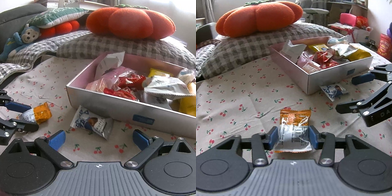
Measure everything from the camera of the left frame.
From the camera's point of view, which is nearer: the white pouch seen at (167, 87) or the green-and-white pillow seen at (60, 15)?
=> white pouch
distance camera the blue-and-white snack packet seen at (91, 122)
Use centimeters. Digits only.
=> 15.9
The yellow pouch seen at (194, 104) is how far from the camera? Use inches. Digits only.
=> 5.2
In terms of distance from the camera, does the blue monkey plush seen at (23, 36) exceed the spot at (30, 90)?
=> yes
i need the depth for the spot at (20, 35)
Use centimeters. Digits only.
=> 47.0
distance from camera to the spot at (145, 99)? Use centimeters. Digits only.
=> 17.6
